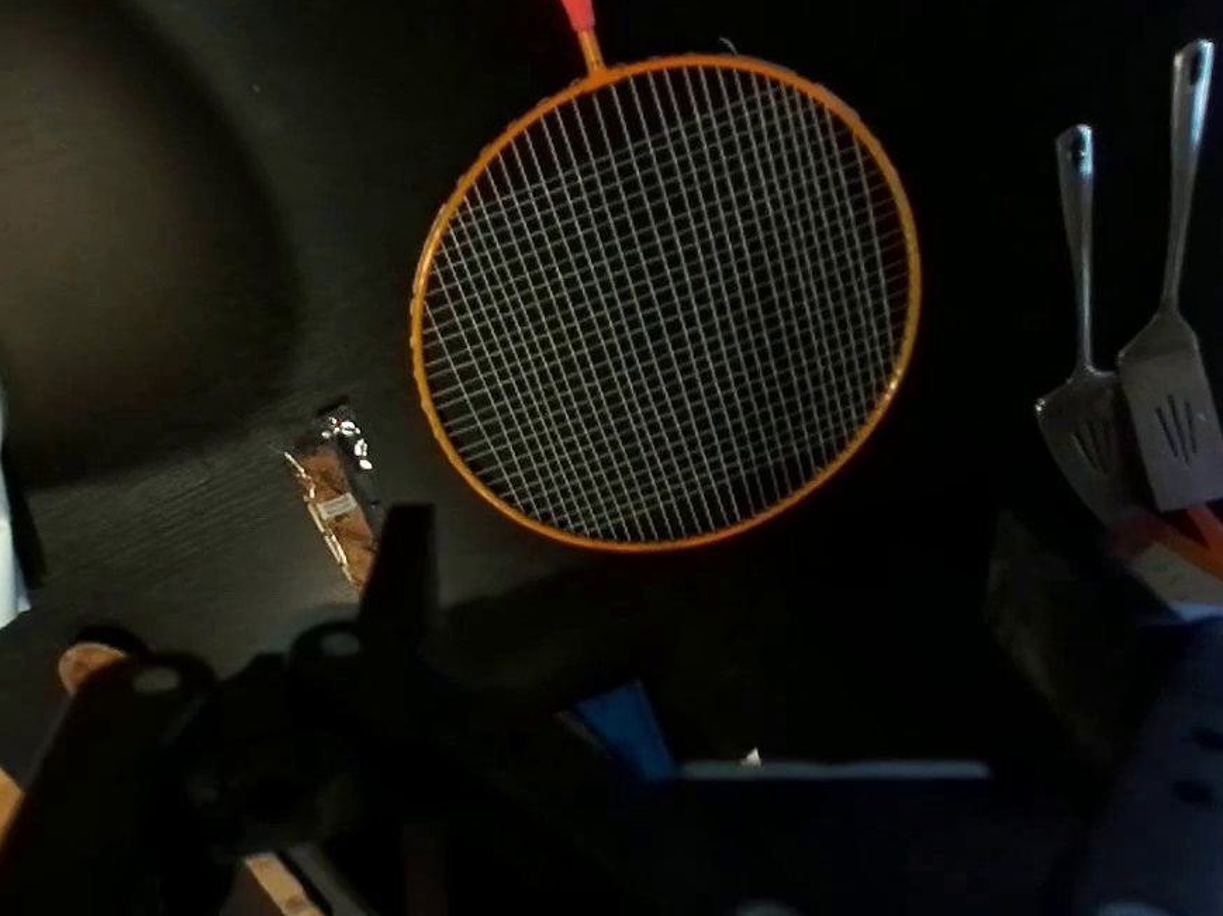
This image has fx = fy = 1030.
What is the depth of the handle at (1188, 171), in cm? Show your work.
Real size ~ 13.3 cm
Edge pixels: (1183, 266), (1195, 39)
Apparent size = sqrt((1195 - 1183)**2 + (266 - 39)**2) = 227 px
Distance from the camera = focal length * real size / apparent size = 1030 * 13.3 / 227 = 60.3 cm
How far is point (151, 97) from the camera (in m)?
0.50
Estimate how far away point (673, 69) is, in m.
0.53
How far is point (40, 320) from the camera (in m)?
0.53
